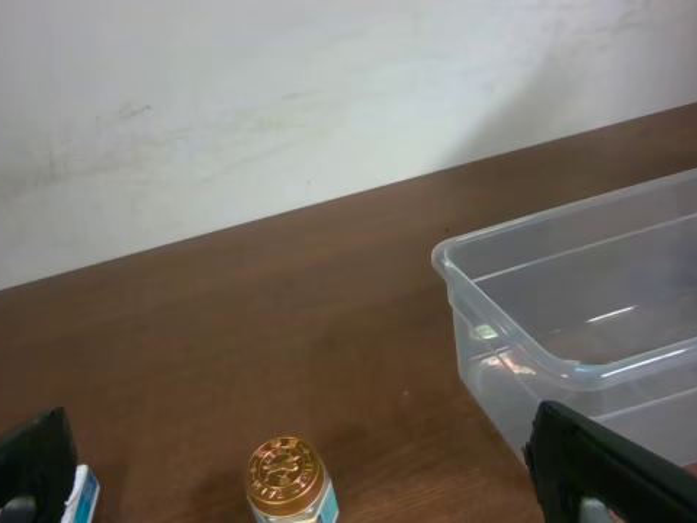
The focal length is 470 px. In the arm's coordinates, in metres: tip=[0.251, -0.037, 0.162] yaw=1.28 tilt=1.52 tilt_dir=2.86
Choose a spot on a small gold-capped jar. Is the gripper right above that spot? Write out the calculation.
Small gold-capped jar: at (291, 491)
Spot straight below the gripper: below the image
Error right in the image ≈ -0.030 m
Error up in the image ≈ 0.071 m
Image right, in the arm's axes = (cos(yaw), sin(yaw)) = (cos(1.28), sin(1.28)) = (0.287, 0.958)
Image up, in the arm's axes = (-sin(yaw), cos(yaw)) = (-0.958, 0.287)
Move = error right × image right + error up × image up = -0.030 × (0.287, 0.958) + 0.071 × (-0.958, 0.287) = (-0.077, -0.008) m
New position = tip + move = (0.251, -0.037) + (-0.077, -0.008) = (0.174, -0.045) m
Length of the move = √((-0.077)² + (-0.008)²) = 0.077 m
Lined up (within 0.02 m)? 0.077 ≥ 0.02, so no
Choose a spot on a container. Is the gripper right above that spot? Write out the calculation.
Container: at (610, 289)
Spot straight below the gripper: below the image
Error right in the image ≈ 0.196 m
Error up in the image ≈ 0.220 m
Image right, in the arm's axes = (cos(yaw), sin(yaw)) = (cos(1.28), sin(1.28)) = (0.287, 0.958)
Image up, in the arm's axes = (-sin(yaw), cos(yaw)) = (-0.958, 0.287)
Move = error right × image right + error up × image up = 0.196 × (0.287, 0.958) + 0.220 × (-0.958, 0.287) = (-0.155, 0.251) m
New position = tip + move = (0.251, -0.037) + (-0.155, 0.251) = (0.096, 0.214) m
Length of the move = √((-0.155)² + 0.251²) = 0.295 m
Lined up (within 0.02 m)? 0.295 ≥ 0.02, so no
